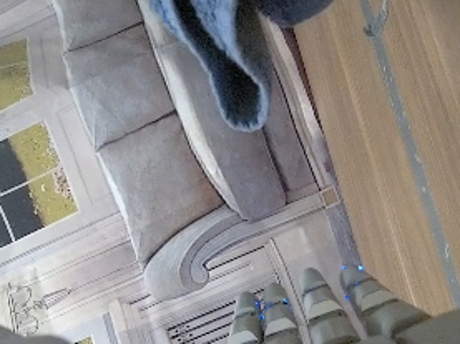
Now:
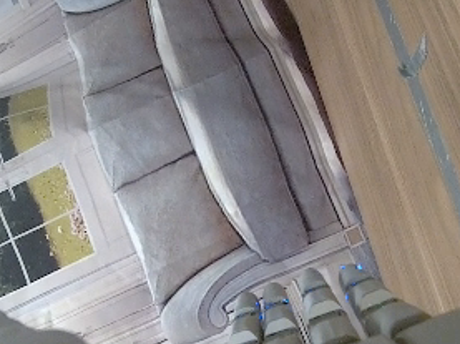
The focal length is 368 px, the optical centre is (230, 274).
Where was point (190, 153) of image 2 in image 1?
[171, 113]
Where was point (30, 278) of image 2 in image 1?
[15, 236]
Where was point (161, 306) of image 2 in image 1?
[144, 263]
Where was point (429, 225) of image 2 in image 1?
[391, 182]
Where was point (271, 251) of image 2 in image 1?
[250, 211]
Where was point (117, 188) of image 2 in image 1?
[99, 147]
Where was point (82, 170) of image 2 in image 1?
[64, 128]
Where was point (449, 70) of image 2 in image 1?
[405, 31]
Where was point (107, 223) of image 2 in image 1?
[90, 182]
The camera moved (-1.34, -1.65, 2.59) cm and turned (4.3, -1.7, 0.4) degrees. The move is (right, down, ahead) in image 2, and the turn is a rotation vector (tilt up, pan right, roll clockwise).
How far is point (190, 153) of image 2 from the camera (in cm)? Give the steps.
Same point in image 1: (171, 113)
Lens distortion: small, but non-square pixels can throw off triangulation
Estimated depth ≈ 58.2 cm
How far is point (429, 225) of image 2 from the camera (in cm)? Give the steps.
Same point in image 1: (391, 182)
Lens distortion: small, but non-square pixels can throw off triangulation
Estimated depth ≈ 34.0 cm
